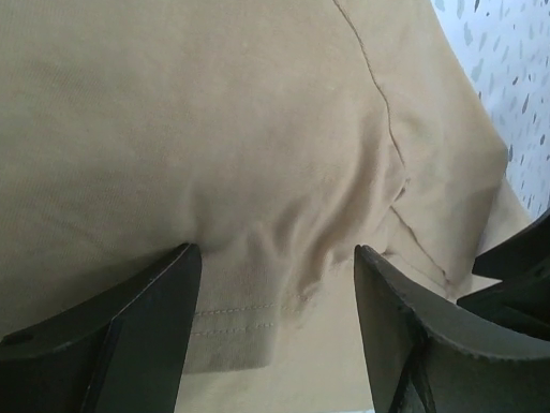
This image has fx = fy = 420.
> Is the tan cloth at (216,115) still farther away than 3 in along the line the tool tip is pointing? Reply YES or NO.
NO.
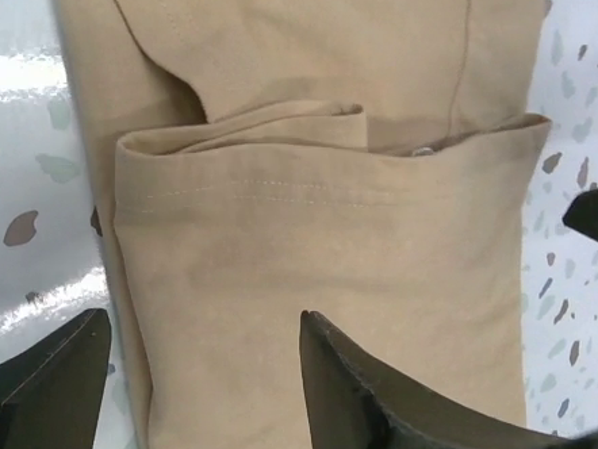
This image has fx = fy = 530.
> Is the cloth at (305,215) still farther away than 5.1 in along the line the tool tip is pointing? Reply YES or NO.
NO.
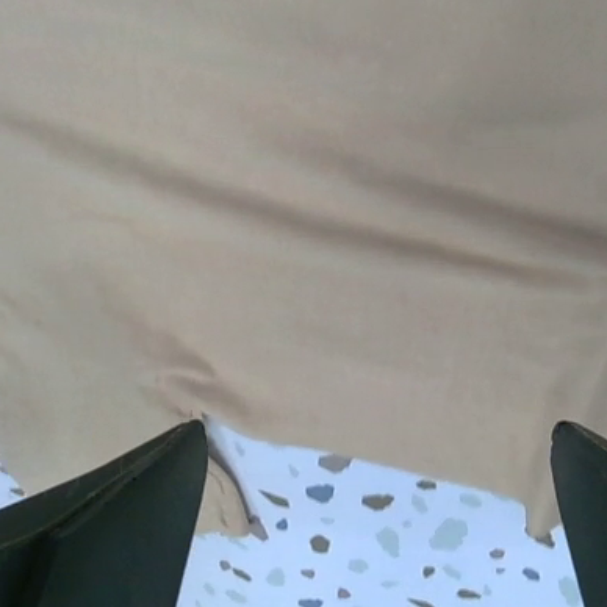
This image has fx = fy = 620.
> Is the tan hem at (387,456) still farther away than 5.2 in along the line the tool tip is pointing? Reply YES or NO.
NO.
